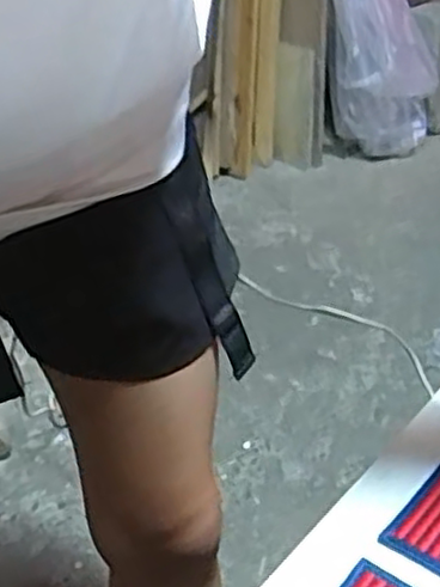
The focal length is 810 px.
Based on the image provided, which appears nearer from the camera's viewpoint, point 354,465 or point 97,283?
point 97,283

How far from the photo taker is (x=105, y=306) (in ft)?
1.679

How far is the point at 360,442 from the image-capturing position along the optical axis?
1.320 m

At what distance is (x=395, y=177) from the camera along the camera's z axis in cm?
211.6

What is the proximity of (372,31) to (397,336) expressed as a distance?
772mm

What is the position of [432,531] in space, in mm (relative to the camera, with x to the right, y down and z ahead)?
(87, 98, 321)

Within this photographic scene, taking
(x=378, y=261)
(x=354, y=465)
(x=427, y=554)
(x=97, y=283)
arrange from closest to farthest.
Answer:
(x=427, y=554)
(x=97, y=283)
(x=354, y=465)
(x=378, y=261)

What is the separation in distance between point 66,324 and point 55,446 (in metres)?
0.932

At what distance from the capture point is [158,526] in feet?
1.978

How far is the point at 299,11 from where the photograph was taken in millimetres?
1983

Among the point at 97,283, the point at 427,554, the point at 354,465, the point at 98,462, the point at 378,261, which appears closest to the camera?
the point at 427,554

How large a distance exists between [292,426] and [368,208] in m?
0.800

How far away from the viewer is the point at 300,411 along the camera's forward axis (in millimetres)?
1402

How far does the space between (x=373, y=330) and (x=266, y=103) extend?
77.4 cm

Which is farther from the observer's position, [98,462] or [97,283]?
[98,462]

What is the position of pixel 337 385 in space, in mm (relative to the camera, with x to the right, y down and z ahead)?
(214, 168, 1449)

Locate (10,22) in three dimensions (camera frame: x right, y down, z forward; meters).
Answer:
(-0.058, -0.075, 0.245)

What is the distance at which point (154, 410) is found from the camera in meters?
0.572

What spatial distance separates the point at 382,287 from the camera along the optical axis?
5.524 feet

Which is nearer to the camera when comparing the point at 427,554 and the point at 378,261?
the point at 427,554

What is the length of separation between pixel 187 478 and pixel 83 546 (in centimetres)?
69.2

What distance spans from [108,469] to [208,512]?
0.087 metres

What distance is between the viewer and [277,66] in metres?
2.043
